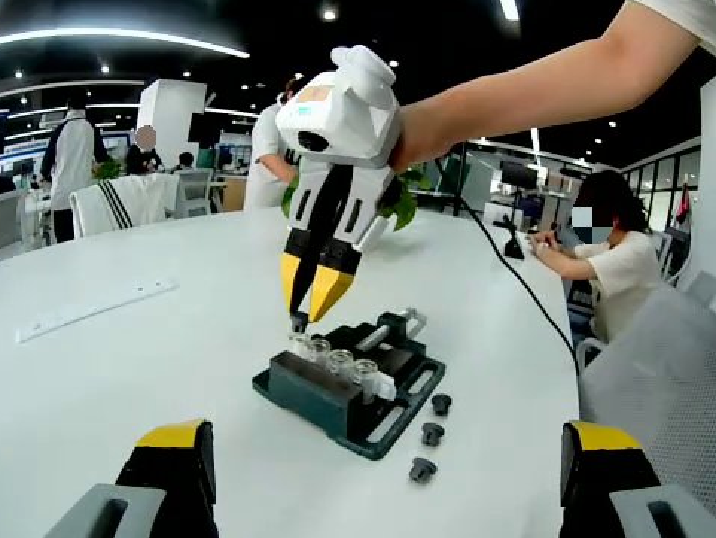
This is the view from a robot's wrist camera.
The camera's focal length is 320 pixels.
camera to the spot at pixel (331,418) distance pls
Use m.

0.218 meters

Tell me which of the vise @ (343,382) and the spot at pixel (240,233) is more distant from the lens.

The spot at pixel (240,233)

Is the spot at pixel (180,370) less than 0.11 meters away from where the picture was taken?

Nope

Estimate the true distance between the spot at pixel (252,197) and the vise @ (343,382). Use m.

1.569 meters

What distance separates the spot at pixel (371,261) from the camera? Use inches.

28.0 inches

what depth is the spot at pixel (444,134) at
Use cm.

24.4 centimeters

